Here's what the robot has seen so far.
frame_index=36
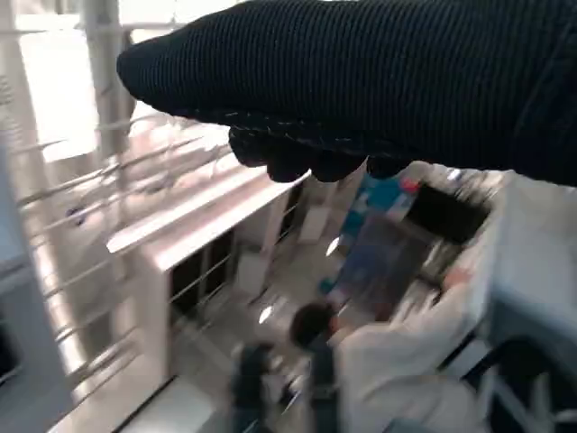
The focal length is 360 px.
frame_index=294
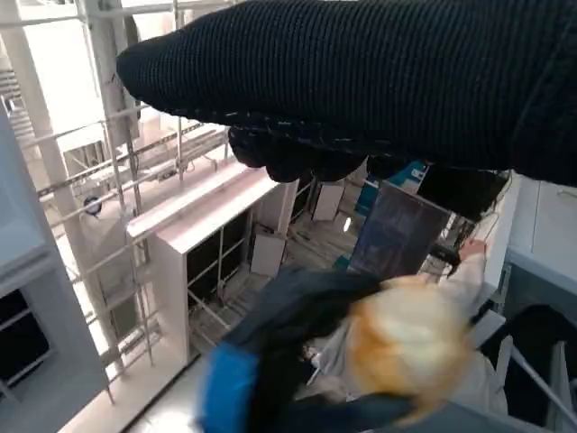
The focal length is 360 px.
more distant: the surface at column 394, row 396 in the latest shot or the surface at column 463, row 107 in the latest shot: the surface at column 394, row 396 in the latest shot
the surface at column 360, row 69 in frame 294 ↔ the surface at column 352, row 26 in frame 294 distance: 0.8 centimeters
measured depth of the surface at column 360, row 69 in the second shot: 6.9 centimeters
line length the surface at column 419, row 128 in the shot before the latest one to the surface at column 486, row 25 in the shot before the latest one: 1.6 centimeters
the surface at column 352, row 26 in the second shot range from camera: 6.9 centimeters
